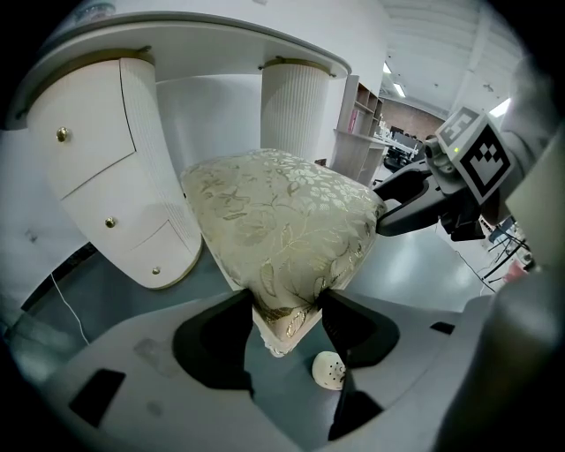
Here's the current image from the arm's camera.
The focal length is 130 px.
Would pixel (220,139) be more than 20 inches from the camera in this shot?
yes
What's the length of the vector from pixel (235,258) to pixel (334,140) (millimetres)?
1644 millimetres
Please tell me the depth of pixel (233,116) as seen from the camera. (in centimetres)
62 centimetres
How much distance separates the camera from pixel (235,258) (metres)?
0.09 metres
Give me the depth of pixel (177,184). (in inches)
16 inches
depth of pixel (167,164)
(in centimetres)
32 centimetres
